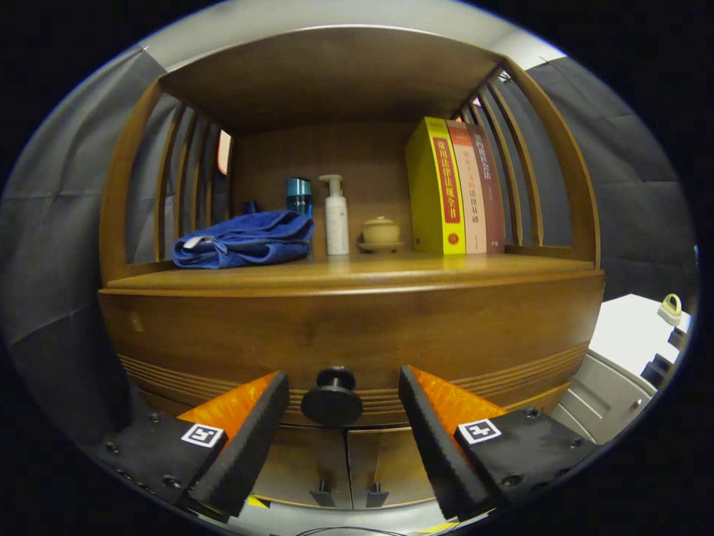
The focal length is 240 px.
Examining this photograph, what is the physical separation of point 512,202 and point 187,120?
2.124ft

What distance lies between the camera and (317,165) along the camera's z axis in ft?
1.809

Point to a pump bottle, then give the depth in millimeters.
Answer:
[336, 216], 473 millimeters

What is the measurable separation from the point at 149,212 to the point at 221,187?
0.515 m

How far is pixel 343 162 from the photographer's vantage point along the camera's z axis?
55.1 cm

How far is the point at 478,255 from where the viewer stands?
12.20 inches

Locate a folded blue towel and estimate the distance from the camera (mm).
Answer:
(244,239), 278 mm

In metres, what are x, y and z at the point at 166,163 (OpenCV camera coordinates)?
(-0.308, -0.205, 0.272)

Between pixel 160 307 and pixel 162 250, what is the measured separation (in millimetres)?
188

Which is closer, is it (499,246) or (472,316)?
(472,316)

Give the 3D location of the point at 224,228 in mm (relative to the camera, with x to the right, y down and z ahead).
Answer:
(-188, -68, 309)

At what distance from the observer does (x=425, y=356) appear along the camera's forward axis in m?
0.172

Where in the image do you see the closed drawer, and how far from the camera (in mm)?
(352, 338), 169 mm

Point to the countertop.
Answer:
(352, 271)

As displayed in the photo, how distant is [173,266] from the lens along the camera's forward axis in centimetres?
29.3

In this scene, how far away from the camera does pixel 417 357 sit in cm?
17.2

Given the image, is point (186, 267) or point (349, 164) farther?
point (349, 164)

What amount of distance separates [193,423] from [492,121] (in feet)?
1.782

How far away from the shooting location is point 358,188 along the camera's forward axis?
0.555m

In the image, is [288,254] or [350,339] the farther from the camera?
[288,254]

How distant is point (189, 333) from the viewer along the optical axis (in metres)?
0.167
